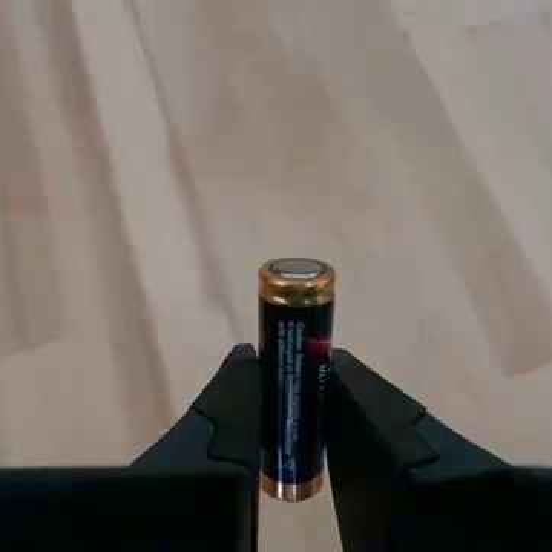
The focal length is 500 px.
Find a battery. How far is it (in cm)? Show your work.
Position in the image: (296, 281)
Edge pixels: (297, 258), (297, 500)
Apparent span = 500 - 258 = 242 px
Actual span ~ 4.5 cm
Depth = focal length * actual span / apparent span = 500 * 4.5 / 242 = 9.3 cm
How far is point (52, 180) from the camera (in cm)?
32.0
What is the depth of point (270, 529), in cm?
25.2
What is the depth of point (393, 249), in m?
0.310
